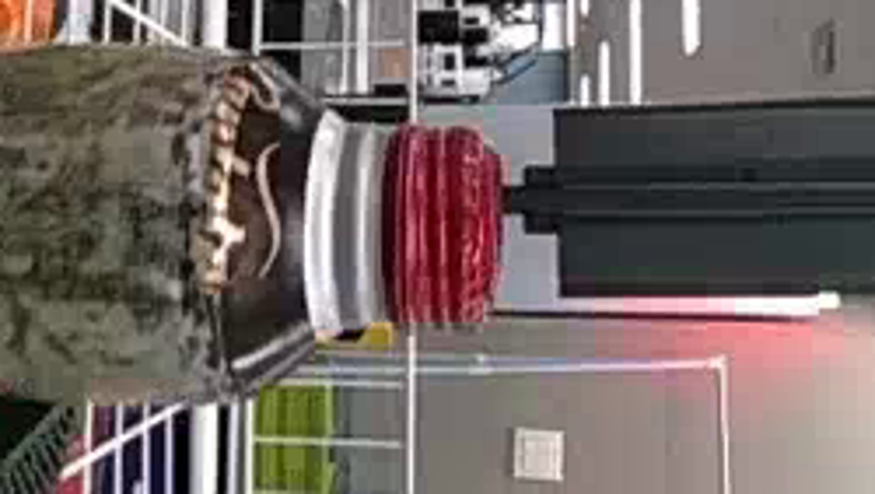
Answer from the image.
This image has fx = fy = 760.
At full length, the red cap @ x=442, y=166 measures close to 1.3 in.
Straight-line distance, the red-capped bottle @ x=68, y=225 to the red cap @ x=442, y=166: 2.3 in.
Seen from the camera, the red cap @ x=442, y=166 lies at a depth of 5.0 in.
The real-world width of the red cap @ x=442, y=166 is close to 0.8 in.
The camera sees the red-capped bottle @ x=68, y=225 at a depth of 4.5 in.
